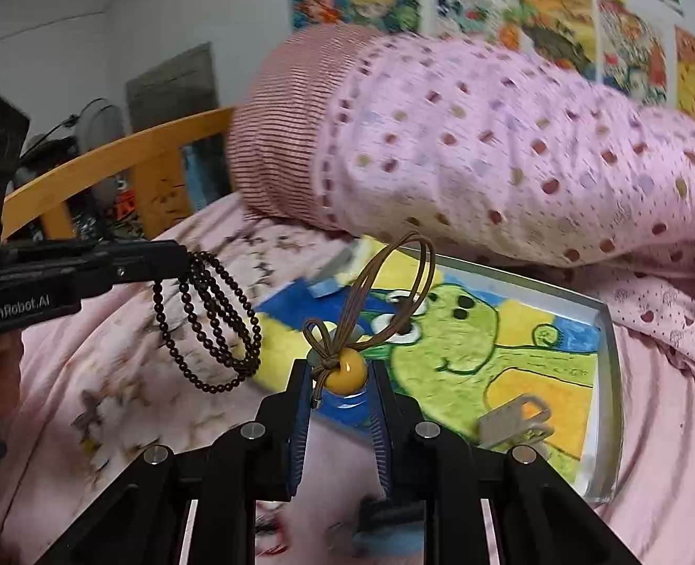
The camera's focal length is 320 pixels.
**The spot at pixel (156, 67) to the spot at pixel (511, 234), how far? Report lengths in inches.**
Around 76.6 inches, point to point.

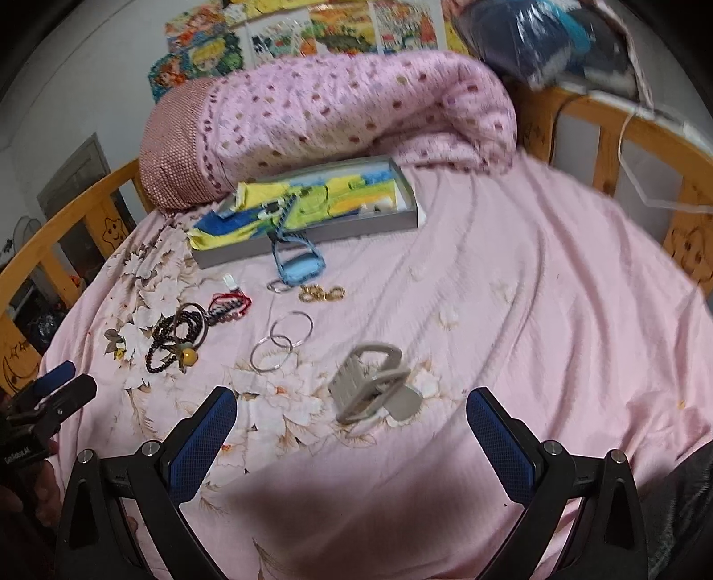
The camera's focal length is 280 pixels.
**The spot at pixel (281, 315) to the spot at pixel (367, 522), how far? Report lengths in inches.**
Around 8.6 inches, point to point.

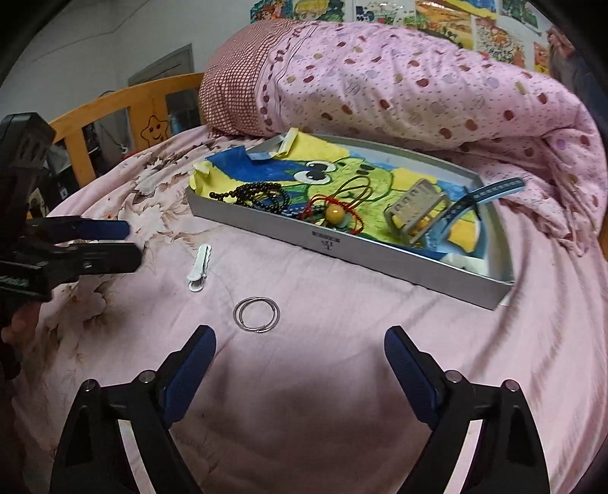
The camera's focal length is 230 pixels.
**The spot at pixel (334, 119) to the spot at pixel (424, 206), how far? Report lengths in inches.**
Around 10.3 inches, point to point.

